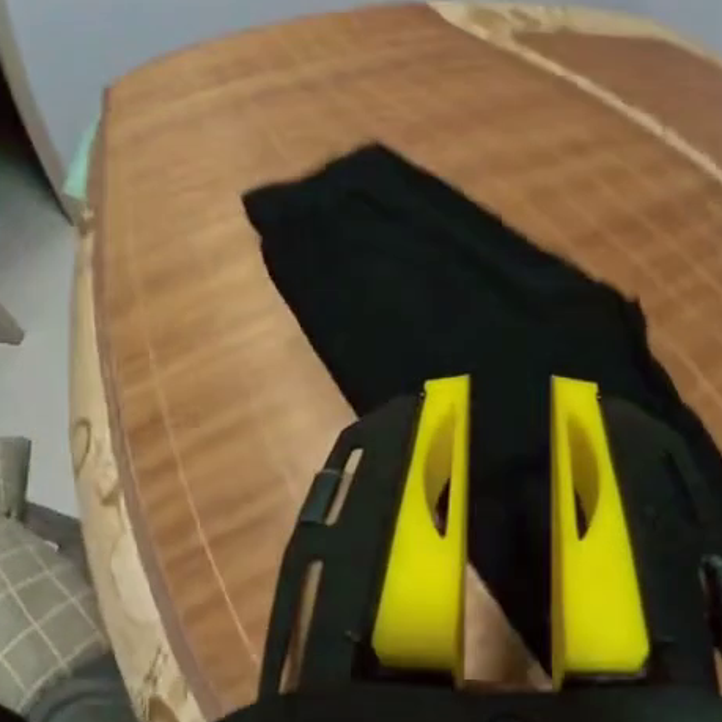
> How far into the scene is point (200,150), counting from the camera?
28.2 in
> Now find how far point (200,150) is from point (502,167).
19.7 in
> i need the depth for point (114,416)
16.8 in
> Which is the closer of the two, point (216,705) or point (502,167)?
point (216,705)
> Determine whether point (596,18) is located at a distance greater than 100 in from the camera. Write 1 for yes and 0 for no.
0
